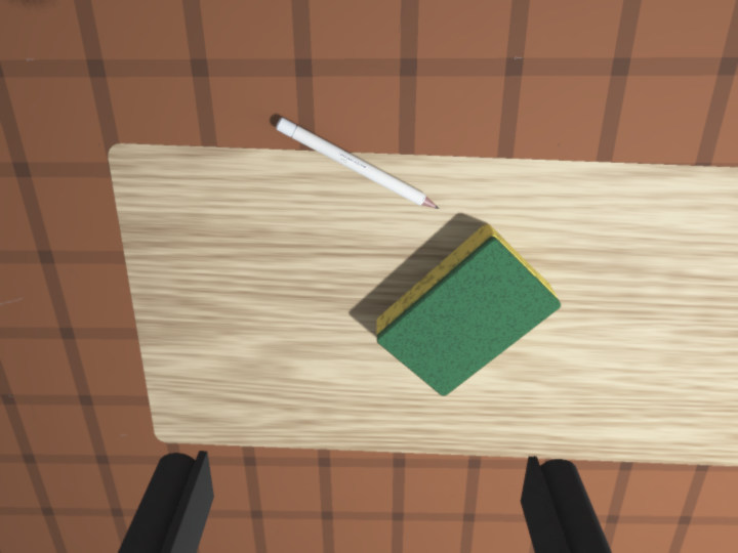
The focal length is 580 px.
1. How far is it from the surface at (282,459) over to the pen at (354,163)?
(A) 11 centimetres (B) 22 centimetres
(B)
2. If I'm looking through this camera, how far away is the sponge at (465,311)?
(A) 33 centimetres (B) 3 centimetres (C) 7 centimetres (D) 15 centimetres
(A)
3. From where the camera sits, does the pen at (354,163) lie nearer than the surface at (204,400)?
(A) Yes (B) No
(A)
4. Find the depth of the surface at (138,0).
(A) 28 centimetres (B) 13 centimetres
(A)
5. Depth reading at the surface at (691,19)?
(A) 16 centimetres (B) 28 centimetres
(B)
